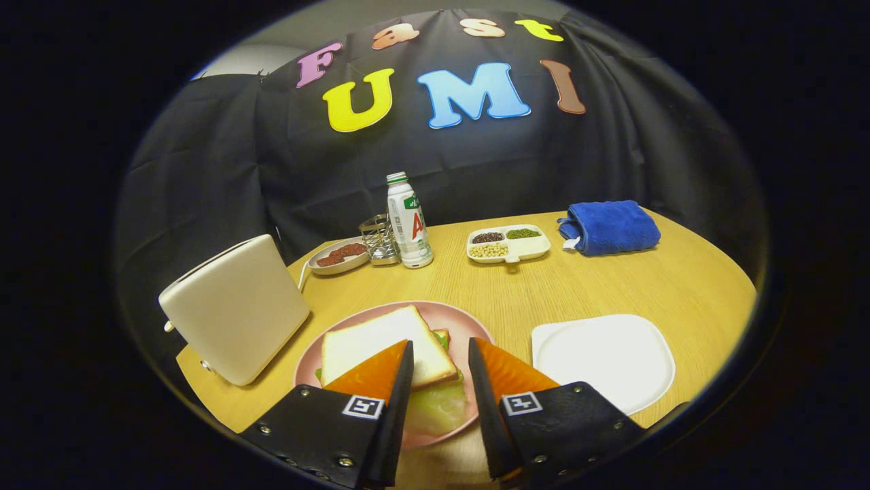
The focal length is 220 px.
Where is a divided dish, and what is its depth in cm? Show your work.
Pixel: (508, 243)
Edge pixels: (466, 249), (549, 240)
Size in the image = √((549 − 466)² + (249 − 240)²) = 83 px
Real size ≈ 16.5 cm
Depth = focal length × real size / size in the image = 220 × 16.5 / 83 = 43.7 cm
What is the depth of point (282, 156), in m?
0.77
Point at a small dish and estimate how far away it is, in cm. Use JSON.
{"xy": [337, 257], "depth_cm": 55.2}
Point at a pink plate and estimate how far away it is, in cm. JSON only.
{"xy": [462, 320], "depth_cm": 22.8}
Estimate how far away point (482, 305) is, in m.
0.29
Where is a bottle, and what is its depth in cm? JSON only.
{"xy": [410, 222], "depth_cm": 41.0}
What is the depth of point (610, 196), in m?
0.63
